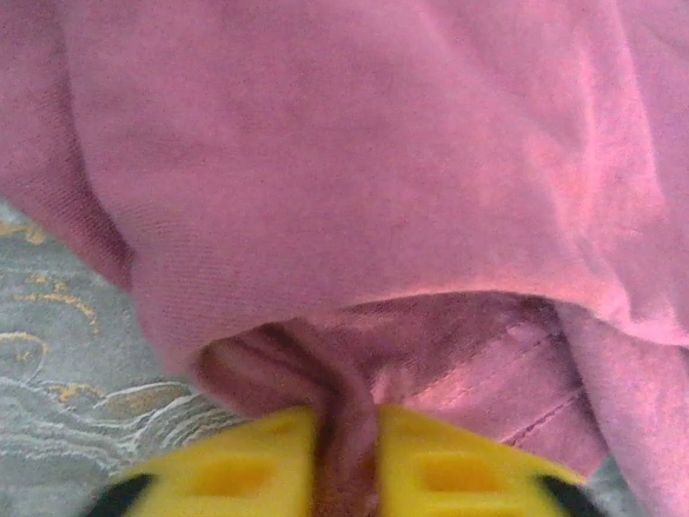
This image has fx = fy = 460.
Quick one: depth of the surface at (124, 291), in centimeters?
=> 8.9 centimeters
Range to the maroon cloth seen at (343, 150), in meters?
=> 0.084 meters
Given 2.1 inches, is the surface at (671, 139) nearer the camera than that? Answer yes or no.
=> No
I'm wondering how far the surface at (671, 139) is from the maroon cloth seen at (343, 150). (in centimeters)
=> 9.5 centimeters
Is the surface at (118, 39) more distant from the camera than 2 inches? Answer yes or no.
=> Yes
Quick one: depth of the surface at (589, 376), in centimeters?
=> 9.8 centimeters
